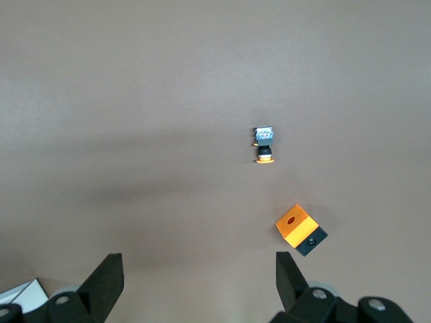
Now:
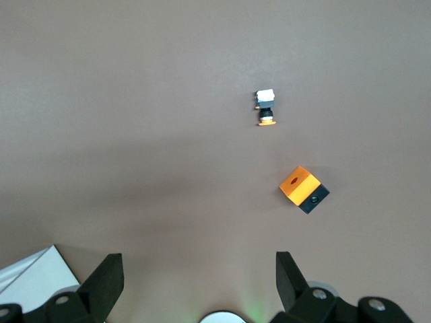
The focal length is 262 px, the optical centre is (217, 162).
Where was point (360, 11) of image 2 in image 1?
[363, 51]
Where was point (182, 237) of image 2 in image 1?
[173, 273]
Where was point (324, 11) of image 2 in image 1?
[327, 49]
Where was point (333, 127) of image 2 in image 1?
[332, 165]
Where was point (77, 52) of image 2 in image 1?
[69, 81]
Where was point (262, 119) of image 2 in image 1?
[261, 157]
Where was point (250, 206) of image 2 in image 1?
[245, 243]
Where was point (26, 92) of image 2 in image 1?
[14, 120]
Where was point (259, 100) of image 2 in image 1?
[258, 138]
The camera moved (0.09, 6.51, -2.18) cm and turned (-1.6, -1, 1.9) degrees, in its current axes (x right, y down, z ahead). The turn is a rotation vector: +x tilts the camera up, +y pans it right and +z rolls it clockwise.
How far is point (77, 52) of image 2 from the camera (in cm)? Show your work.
Match in image 1: (69, 81)
Lens distortion: small
Without the rotation = (69, 81) rotated by (1.6, 1, -1.9) degrees = (71, 79)
Disparity in y = 79 − 52 = 27 px
Pixels from centre = 79 − 162 = -83 px
Depth = (focal length × move down − pixels from centre × move ahead) ÷ disparity = (262 × 6.51 − (-83) × (-2.18)) ÷ 27 = (1705.62 − 180.94) ÷ 27 = 1524.68 ÷ 27 = 56.5 cm
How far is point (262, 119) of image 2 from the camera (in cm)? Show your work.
Match in image 1: (261, 157)
Lens distortion: small
Without the rotation = (261, 157) rotated by (1.6, 1, -1.9) degrees = (265, 148)
Disparity in y = 148 − 119 = 29 px
Pixels from centre = 148 − 162 = -14 px
Depth = (focal length × move down − pixels from centre × move ahead) ÷ disparity = (262 × 6.51 − (-14) × (-2.18)) ÷ 29 = (1705.62 − 30.52) ÷ 29 = 1675.1 ÷ 29 = 57.8 cm
